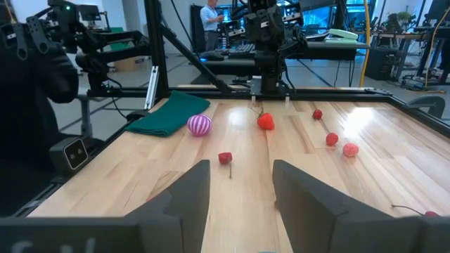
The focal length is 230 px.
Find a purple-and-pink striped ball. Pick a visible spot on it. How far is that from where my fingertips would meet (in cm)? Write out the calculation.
Where the fingertips would meet: at (245, 166), depth ~ 10.9 cm
Purple-and-pink striped ball: at (199, 121), depth ~ 50.3 cm
Ahead = object depth - fingertip depth = 50.3 - 10.9 = 39.4 cm
Right of the fingertips ~ -6.3 cm
Down from the fingertips ~ -3.1 cm
Straight-line distance = sqrt(ahead**2 + right**2 + down**2) = sqrt(39.4**2 + (-6.3)**2 + (-3.1)**2) = 40.0 cm
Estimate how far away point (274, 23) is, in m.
0.53
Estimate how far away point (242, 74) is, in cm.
104.1
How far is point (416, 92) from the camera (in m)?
3.77
